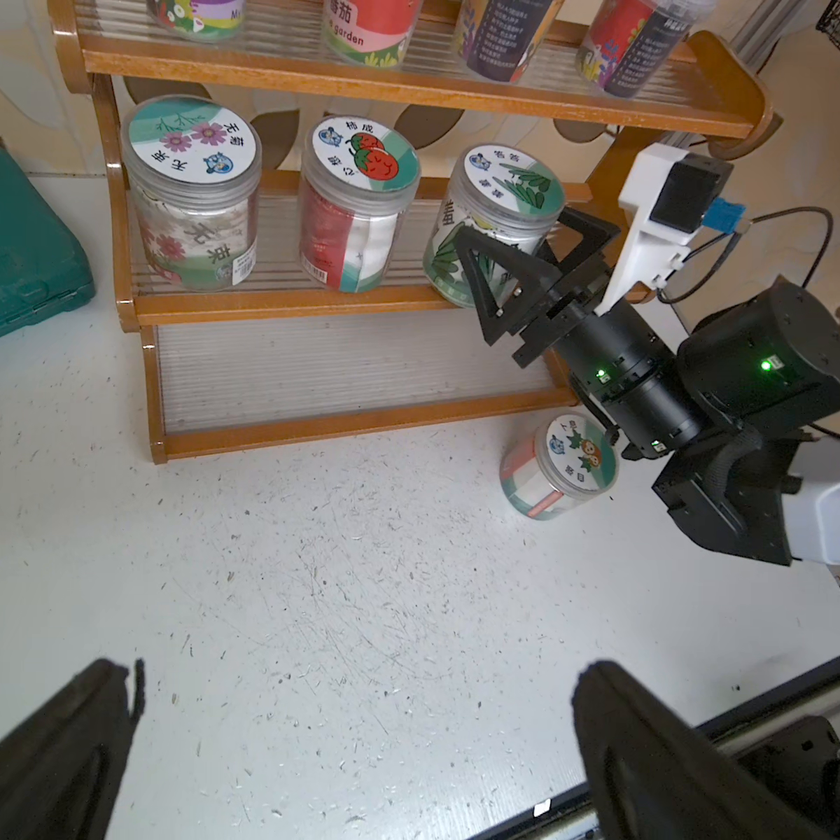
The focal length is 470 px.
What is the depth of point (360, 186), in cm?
30.7
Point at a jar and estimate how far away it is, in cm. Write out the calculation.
Pixel: (192, 147)
Edges: (131, 192), (257, 192)
Size in the image = 257 − 131 = 126 px
Actual size ≈ 7.6 cm
Distance = focal length × actual size / size in the image = 470 × 7.6 / 126 = 28.3 cm
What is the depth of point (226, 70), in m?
0.24
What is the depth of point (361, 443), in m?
0.50
